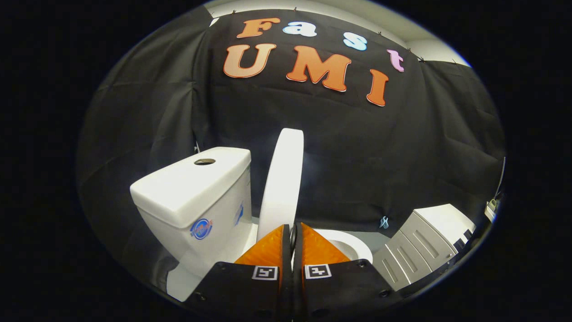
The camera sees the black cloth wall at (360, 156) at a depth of 95 centimetres.
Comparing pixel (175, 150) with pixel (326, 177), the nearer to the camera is pixel (175, 150).
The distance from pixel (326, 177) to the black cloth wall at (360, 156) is 30 centimetres.
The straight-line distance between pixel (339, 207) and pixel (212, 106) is 126 centimetres.
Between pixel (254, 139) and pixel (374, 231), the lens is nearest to pixel (254, 139).
